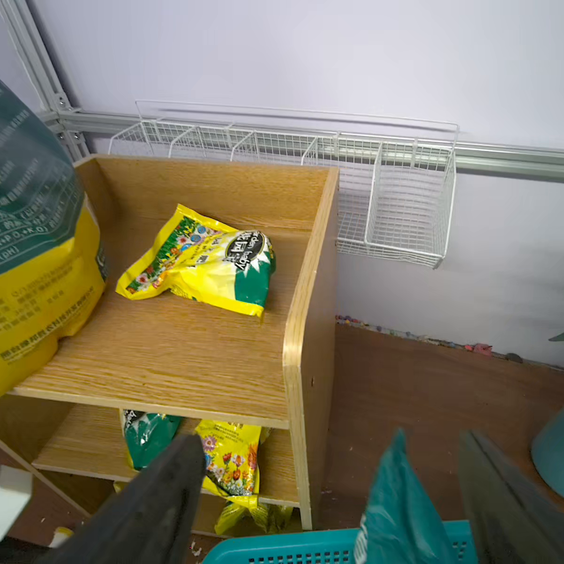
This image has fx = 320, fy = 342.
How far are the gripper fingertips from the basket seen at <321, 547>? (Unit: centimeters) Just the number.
34.5
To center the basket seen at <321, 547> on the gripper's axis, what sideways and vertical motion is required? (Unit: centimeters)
left by 0.5, down by 32.1
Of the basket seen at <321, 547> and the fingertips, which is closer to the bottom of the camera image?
the basket seen at <321, 547>
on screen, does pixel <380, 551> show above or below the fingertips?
below
